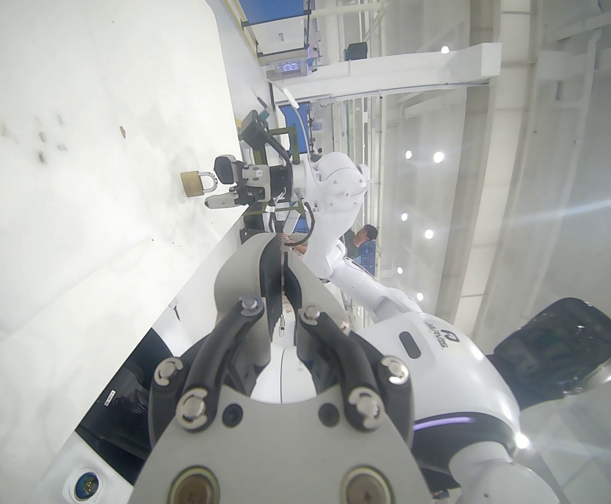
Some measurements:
[INFO] the surface at <399, 75> camera range: 11 ft
[INFO] farther one between the surface at <467, 53> and the padlock @ <193, 183>: the surface at <467, 53>
[INFO] depth order the surface at <382, 302> vs the surface at <168, 310> - farther: the surface at <168, 310>
[INFO] range to the surface at <385, 256>: 19 ft
[INFO] measured depth of the surface at <471, 218>: 12 ft
[INFO] viewer distance to the surface at <505, 237>: 11 ft
[INFO] range the padlock @ <193, 183> to the surface at <399, 75>: 15 ft
[INFO] distance between the surface at <385, 256> and the surface at <467, 53>: 13 ft
